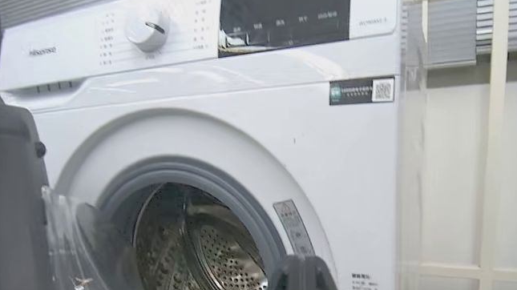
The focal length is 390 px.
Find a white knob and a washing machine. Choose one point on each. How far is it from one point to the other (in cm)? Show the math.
White knob: pixel (146, 29), depth ~ 43.1 cm
Washing machine: pixel (213, 117), depth ~ 43.6 cm
Gap in the image plane ~ 12.3 cm
Depth gap = 43.6 - 43.1 = 0.5 cm
Total distance = sqrt(gap in the image plane**2 + depth gap**2) = sqrt(12.3**2 + 0.5**2) = 12.3 cm
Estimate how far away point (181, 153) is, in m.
0.477
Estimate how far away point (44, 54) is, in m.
0.488
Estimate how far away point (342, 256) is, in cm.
41.6
